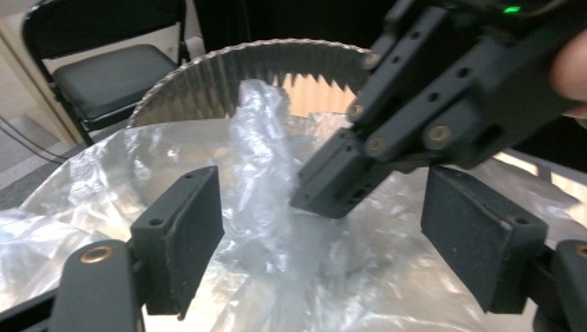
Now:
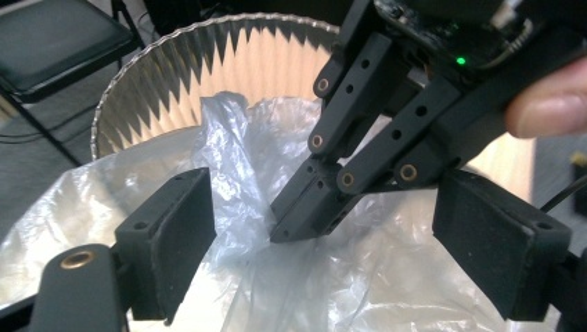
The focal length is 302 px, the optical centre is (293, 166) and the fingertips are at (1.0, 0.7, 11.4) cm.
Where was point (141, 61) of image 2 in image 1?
[190, 71]
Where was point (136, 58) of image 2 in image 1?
[185, 67]
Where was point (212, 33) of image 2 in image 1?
[259, 57]
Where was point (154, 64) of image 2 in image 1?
[200, 77]
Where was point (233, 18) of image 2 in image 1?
[280, 41]
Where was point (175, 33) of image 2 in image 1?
[224, 50]
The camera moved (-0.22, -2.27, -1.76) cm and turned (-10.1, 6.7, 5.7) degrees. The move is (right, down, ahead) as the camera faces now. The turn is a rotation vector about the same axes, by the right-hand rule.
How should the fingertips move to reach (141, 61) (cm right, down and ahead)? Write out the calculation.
In image 1: (190, 71)
Lens distortion: small
Corrected for the turn = (190, 71) rotated by (10.1, -6.7, -5.7) degrees = (126, 16)
Parallax in y = 16 − 61 = -45 px
Pixels from centre = 16 − 166 = -150 px
Depth = (focal length × move down − pixels from centre × move ahead) / parallax = (302 × (-2.27) − (-150) × (-1.76)) / (-45) = (-685.54 − 264) / (-45) = -949.54 / (-45) = 21.1 cm
Right of the camera = (x − centre x) × depth / focal length = (141 − 293) × 21.1 / 302 = -10.6 cm
Down from the camera = (y − centre y) × depth / focal length = (61 − 166) × 21.1 / 302 = -7.3 cm
From the fingertips = (right, down, depth) − fingertips = (-10.6, -7.3, 21.1) − (1.0, 0.7, 11.4) = (-11.6, -8.0, 9.7) cm
Would the fingertips close on that exact spot? no
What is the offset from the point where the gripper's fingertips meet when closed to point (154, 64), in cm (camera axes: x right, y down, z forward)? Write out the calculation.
In image 1: (200, 77)
Lens distortion: small
Corrected for the turn = (200, 77) rotated by (10.1, -6.7, -5.7) degrees = (139, 22)
Parallax in y = 22 − 64 = -42 px
Pixels from centre = 22 − 166 = -144 px
Depth = (focal length × move down − pixels from centre × move ahead) / parallax = (302 × (-2.27) − (-144) × (-1.76)) / (-42) = (-685.54 − 253.44) / (-42) = -938.98 / (-42) = 22.4 cm
Right of the camera ≈ -10.5 cm
Down from the camera ≈ -7.6 cm
From the fingertips = (right, down, depth) − fingertips = (-10.5, -7.6, 22.4) − (1.0, 0.7, 11.4) = (-11.5, -8.3, 11.0) cm
Would the fingertips close on that exact spot? no
